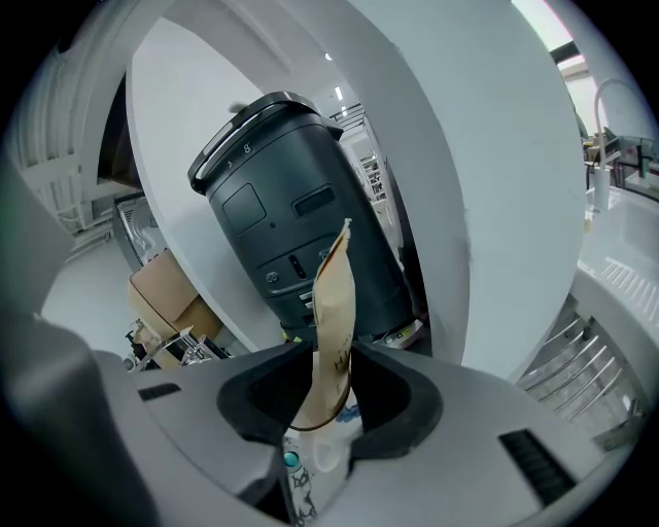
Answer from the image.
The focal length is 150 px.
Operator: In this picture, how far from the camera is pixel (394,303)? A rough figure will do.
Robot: around 55cm
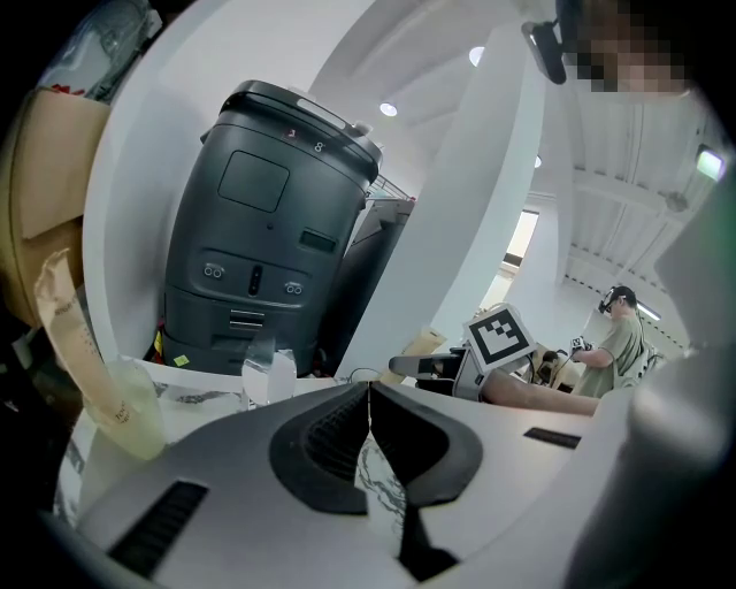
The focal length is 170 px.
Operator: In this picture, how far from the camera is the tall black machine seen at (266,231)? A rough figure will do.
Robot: around 40cm
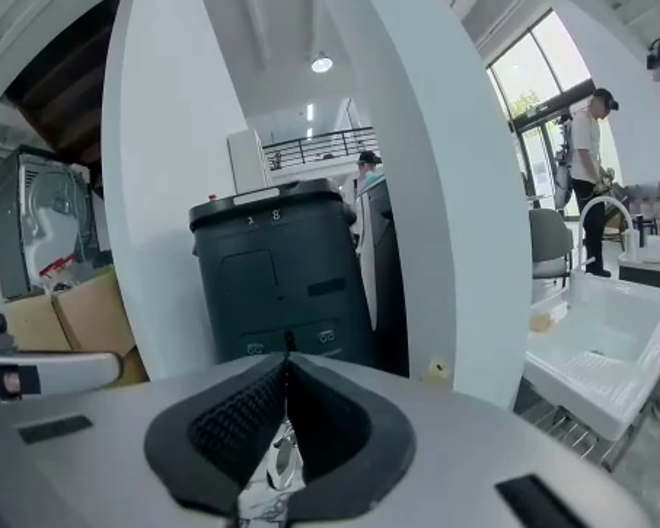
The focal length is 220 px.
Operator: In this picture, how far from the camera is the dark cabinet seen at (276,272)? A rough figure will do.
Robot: around 63cm
